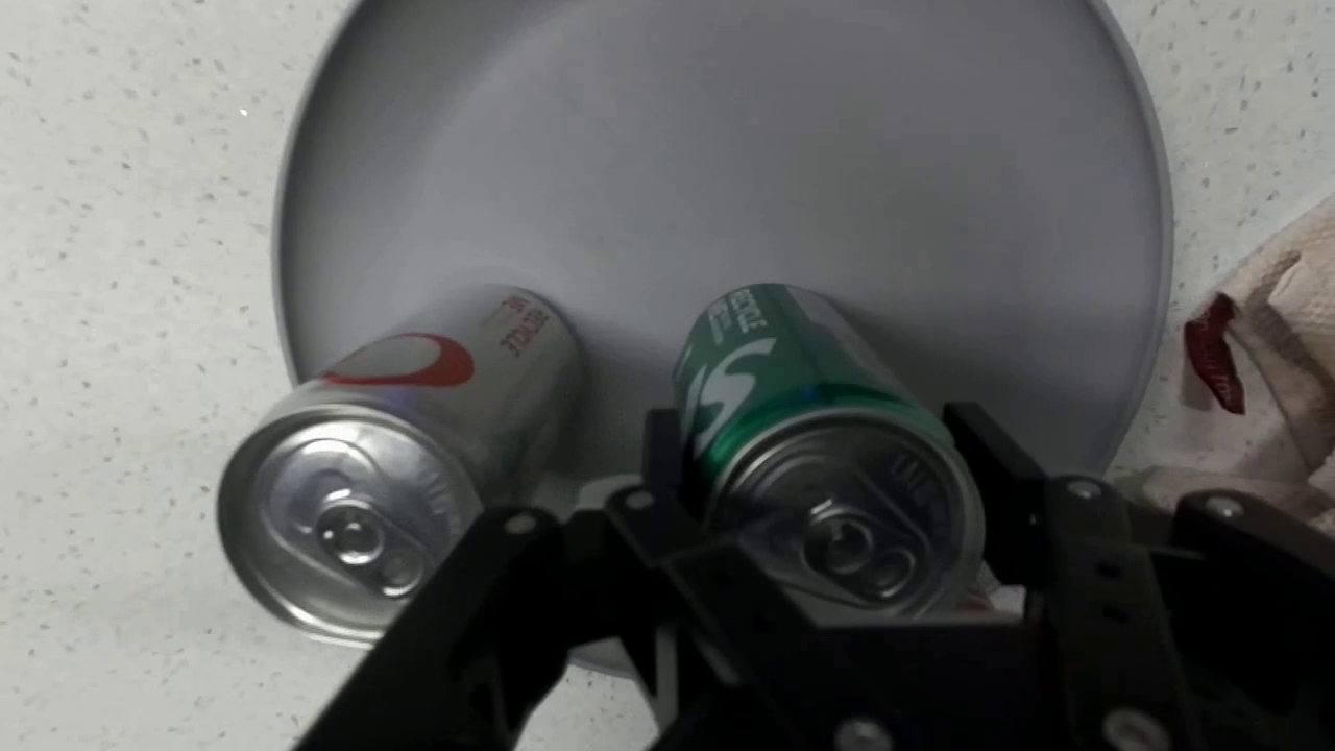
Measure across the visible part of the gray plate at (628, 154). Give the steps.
Real size ≈ 26.4 cm
Edges: (277, 238), (1169, 238)
Apparent size = 1169 − 277 = 892 px
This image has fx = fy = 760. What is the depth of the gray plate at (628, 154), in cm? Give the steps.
Distance from the camera = focal length × real size / apparent size = 760 × 26.4 / 892 = 22.5 cm
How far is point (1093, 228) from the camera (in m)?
0.229
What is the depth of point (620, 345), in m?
0.246
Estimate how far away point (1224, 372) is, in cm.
24.4
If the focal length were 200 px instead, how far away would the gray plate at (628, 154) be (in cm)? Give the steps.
Distance from the camera = focal length × real size / apparent size = 200 × 26.4 / 892 = 5.9 cm
